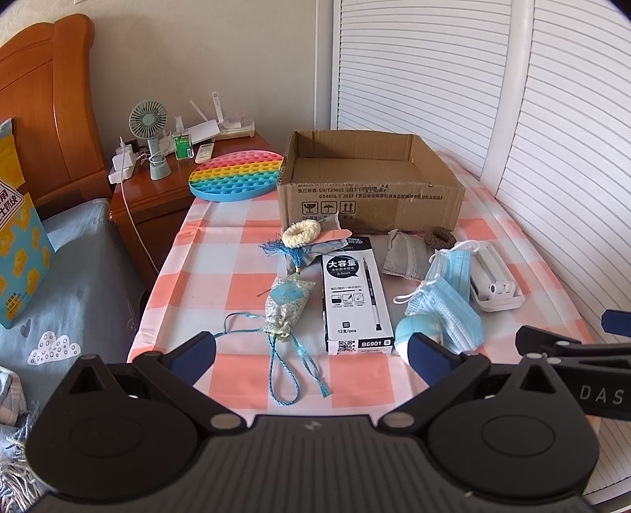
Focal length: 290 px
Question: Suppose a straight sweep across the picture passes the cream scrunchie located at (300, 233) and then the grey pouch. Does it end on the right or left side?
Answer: Right

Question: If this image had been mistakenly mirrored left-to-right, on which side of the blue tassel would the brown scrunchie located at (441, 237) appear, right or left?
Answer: Left

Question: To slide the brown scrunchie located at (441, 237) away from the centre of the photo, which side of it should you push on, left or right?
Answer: Left

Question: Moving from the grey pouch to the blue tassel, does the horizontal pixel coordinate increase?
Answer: No

